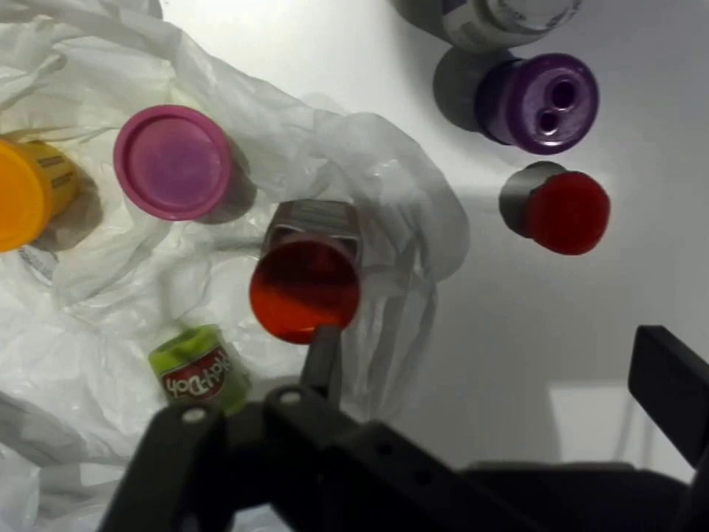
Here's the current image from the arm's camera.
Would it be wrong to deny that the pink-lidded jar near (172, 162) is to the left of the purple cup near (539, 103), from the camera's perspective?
yes

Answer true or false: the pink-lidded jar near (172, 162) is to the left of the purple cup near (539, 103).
true

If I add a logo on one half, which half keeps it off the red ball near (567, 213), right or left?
left

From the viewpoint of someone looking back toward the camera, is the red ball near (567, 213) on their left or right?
left

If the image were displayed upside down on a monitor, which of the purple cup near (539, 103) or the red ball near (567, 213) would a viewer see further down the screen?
the purple cup

